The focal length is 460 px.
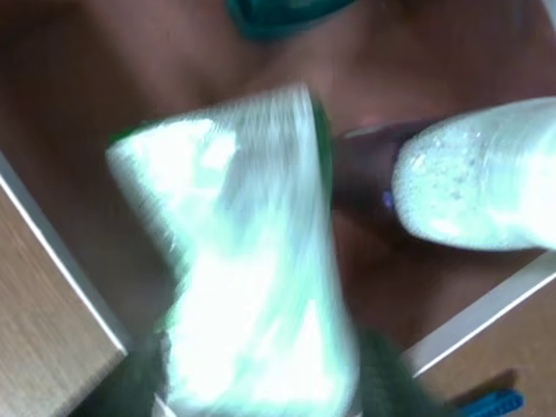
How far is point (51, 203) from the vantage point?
148mm

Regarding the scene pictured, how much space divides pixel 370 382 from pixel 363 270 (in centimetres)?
16.9

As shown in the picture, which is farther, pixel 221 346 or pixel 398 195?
pixel 398 195

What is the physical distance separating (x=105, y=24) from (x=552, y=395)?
336 mm

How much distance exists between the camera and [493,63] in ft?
0.690

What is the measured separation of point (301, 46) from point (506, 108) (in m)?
0.119

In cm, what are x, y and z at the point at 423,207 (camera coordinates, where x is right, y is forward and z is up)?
(4.6, 14.9, 0.0)

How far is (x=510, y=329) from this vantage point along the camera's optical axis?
0.285 meters

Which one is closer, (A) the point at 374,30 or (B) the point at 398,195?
(B) the point at 398,195

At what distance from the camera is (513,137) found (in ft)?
0.442

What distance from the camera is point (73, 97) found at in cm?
21.0

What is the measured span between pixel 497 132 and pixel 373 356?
0.084 metres

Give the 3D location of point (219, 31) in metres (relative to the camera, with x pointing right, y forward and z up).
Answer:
(-0.030, 0.223, 0.089)

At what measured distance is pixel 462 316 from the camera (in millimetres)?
177

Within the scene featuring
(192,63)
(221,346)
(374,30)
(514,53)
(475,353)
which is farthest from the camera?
(475,353)

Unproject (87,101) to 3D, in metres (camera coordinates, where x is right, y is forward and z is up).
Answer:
(-0.093, 0.212, 0.052)

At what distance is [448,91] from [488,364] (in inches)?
6.40

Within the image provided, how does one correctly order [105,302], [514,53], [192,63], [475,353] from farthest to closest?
1. [475,353]
2. [192,63]
3. [514,53]
4. [105,302]

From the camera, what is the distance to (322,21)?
0.229 meters

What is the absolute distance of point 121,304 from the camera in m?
0.152

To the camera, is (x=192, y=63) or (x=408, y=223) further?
(x=192, y=63)

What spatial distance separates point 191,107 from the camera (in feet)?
0.735

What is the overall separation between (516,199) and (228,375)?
0.094 metres
